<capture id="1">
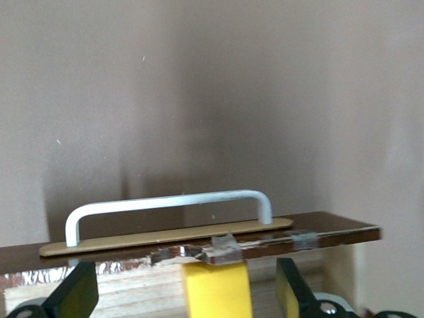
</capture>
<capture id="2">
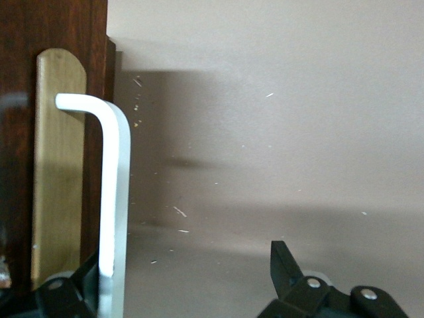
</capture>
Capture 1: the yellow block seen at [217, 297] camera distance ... 238 millimeters.
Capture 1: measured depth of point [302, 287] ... 122 millimeters.
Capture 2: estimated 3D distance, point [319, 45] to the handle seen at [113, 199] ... 229 millimeters.
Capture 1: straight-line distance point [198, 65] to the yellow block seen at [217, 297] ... 286 millimeters.
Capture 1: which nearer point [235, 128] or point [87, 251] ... Point [87, 251].
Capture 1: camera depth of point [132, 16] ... 383 millimeters.
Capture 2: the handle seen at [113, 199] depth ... 113 millimeters.
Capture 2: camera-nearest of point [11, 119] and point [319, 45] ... Point [11, 119].
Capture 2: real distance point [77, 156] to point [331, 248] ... 235 millimeters.
